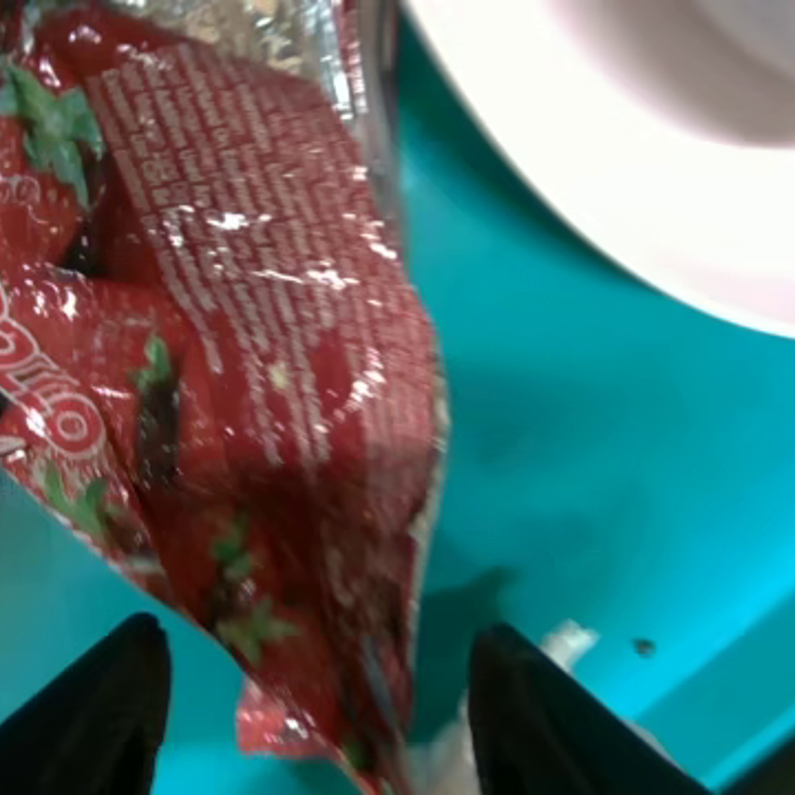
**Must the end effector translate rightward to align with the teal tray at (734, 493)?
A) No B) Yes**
B

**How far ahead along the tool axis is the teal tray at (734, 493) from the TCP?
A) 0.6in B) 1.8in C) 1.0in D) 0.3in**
B

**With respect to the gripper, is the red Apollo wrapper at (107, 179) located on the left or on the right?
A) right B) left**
B

